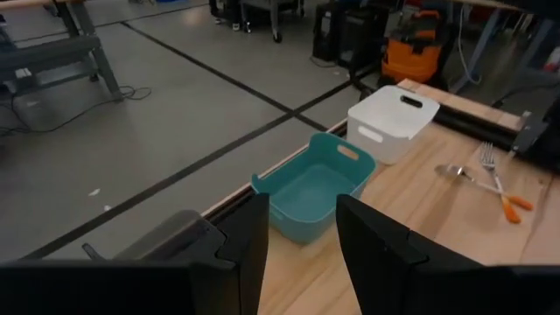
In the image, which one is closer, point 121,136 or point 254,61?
point 121,136

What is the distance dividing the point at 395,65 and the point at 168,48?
2.561 metres

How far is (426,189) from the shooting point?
550mm

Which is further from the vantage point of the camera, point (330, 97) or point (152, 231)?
point (330, 97)

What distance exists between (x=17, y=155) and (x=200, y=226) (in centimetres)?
219.9

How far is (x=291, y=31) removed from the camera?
3.816 m

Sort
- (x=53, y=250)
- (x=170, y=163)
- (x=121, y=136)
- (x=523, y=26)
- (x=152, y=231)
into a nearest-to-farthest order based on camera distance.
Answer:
(x=152, y=231) → (x=53, y=250) → (x=170, y=163) → (x=121, y=136) → (x=523, y=26)

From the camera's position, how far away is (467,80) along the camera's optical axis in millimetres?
2620

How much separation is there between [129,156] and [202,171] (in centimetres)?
53.8

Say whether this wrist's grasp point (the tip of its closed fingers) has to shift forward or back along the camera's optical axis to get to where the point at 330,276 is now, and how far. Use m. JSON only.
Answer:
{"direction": "forward", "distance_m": 0.309}

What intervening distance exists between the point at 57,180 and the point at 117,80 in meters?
1.383

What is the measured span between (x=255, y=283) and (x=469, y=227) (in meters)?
0.530

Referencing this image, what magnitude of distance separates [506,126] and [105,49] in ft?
12.804

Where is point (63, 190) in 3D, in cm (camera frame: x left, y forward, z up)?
(128.2, 164.6, -17.7)

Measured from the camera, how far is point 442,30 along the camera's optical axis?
2412 mm

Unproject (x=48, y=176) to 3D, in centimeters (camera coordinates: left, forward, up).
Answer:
(143.5, 172.5, -9.9)

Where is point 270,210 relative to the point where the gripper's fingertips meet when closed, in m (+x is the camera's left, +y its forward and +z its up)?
(0.027, 0.319, -0.057)

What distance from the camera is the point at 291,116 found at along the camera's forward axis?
7.423 ft

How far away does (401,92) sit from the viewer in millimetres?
691

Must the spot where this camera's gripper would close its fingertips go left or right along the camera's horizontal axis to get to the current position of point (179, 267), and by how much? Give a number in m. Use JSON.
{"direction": "left", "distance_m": 0.023}

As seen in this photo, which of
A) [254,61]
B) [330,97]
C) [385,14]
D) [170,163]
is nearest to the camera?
[170,163]

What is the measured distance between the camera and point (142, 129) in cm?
211.0

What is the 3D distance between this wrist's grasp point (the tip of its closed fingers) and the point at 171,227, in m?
0.339

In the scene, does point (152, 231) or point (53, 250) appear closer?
point (152, 231)

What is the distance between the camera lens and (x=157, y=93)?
2547 millimetres

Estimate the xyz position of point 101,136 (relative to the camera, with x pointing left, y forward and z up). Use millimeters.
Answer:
(1314, 2044, 176)

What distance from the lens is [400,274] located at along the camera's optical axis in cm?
6.2
